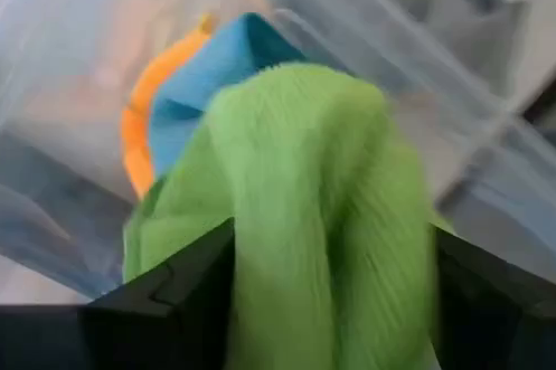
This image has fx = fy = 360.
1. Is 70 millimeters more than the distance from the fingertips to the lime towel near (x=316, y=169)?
Yes
